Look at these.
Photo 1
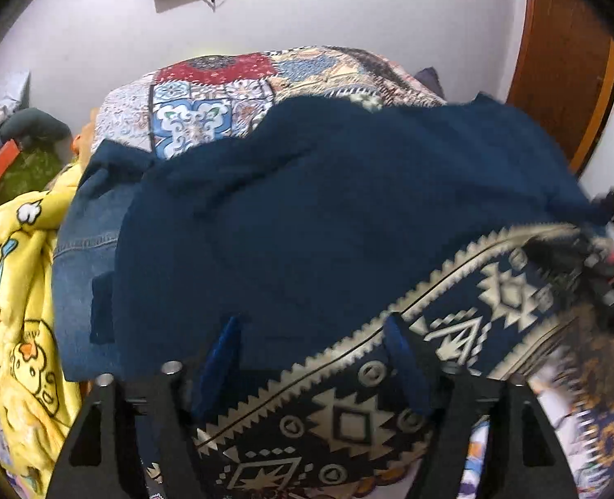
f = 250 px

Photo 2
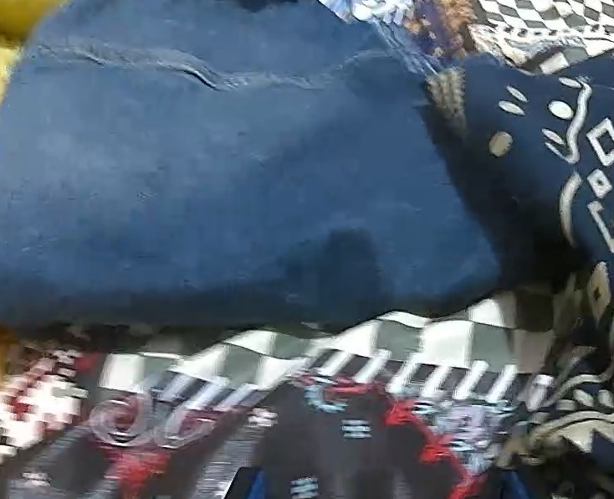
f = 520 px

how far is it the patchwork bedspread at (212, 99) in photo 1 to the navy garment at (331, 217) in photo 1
Roughly 13.7 inches in a straight line.
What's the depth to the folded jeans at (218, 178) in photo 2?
Roughly 7.5 inches from the viewpoint.
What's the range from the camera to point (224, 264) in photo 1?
Its depth is about 4.7 inches.
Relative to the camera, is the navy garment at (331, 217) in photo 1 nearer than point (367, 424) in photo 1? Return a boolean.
false
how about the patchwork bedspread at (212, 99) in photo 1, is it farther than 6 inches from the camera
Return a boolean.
true
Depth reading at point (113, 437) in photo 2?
I'd say 5.5 inches.
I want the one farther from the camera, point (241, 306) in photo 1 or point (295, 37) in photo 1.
point (295, 37) in photo 1
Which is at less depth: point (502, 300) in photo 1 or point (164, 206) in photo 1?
Point (502, 300) in photo 1, I think.
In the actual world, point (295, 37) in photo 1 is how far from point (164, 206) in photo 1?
My estimate is 48.3 inches.
